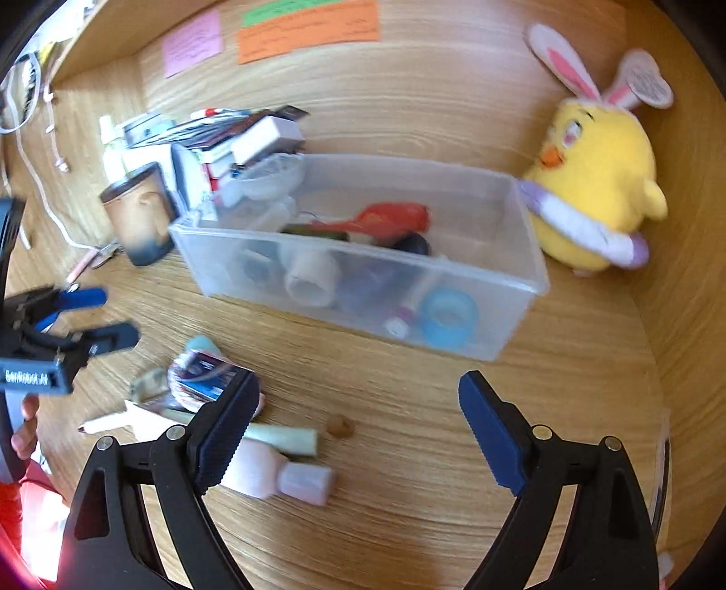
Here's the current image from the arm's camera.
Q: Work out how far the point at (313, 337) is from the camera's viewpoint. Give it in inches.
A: 7.8 in
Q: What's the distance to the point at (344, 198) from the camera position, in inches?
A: 11.6 in
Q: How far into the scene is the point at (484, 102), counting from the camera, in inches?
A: 9.7 in
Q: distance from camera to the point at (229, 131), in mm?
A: 291 mm
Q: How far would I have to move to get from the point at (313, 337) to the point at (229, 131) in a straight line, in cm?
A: 29.9 cm
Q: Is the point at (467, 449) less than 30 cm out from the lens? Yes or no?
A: Yes
